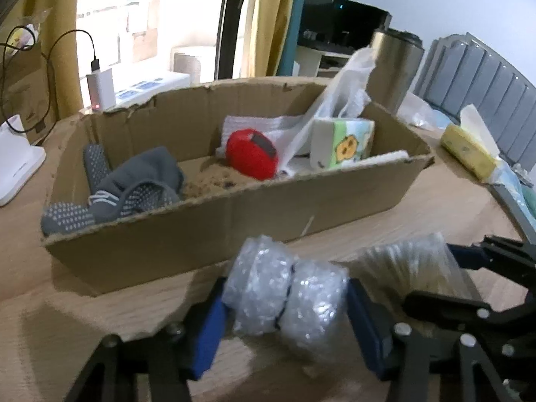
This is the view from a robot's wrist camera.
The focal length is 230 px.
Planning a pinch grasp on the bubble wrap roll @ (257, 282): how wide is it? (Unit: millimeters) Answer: 27 millimeters
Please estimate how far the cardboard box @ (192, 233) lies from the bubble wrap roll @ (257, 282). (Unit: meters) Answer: 0.036 meters
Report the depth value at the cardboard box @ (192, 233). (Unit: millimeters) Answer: 99 millimeters
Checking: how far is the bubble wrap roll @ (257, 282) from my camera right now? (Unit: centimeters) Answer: 9.7 centimeters
